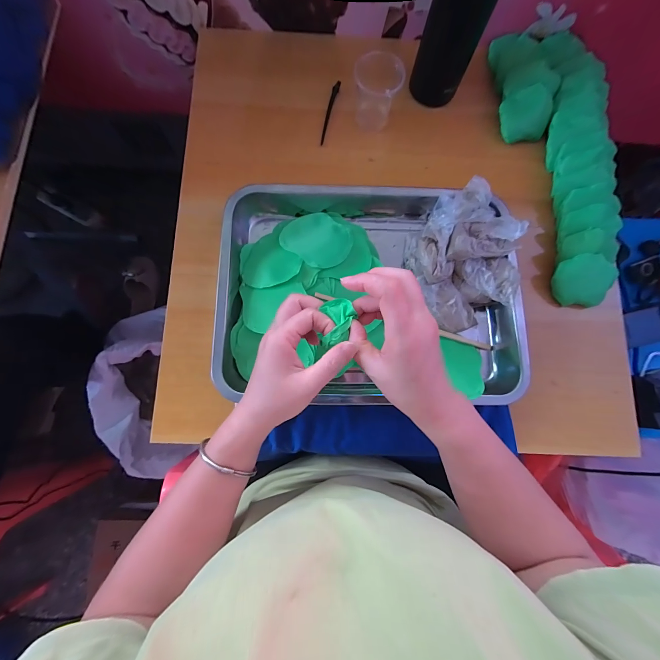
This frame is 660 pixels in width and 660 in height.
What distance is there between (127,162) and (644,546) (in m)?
1.582

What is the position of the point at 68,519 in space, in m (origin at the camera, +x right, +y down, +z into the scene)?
(-0.743, 0.537, 0.865)

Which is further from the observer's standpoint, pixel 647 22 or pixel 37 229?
pixel 647 22

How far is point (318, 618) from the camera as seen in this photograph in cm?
17.9

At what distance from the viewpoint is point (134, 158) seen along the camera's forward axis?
2.895ft

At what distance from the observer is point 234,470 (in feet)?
0.842

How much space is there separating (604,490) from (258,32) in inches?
44.19

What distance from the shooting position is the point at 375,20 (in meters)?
0.486

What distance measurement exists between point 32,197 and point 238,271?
0.969 meters

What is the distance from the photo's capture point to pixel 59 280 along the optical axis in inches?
29.79

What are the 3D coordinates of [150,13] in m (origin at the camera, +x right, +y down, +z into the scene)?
(-0.286, -0.505, 0.485)

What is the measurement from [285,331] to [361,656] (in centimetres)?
20.4

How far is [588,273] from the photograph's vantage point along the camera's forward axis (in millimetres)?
390

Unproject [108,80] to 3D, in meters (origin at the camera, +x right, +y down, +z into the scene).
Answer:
(-0.437, -0.492, 0.599)

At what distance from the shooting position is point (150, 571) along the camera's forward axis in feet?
0.811

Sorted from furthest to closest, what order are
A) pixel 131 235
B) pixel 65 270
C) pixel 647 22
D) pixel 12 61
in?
pixel 647 22
pixel 131 235
pixel 65 270
pixel 12 61

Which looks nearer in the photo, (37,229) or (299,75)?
(299,75)

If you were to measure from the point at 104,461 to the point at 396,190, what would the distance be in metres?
0.922

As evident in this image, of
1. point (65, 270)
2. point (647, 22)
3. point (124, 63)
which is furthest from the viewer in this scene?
point (647, 22)

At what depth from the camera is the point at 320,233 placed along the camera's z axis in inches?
15.46

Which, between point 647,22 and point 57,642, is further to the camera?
point 647,22

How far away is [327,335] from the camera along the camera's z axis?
0.856 ft

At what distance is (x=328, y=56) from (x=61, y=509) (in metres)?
1.262
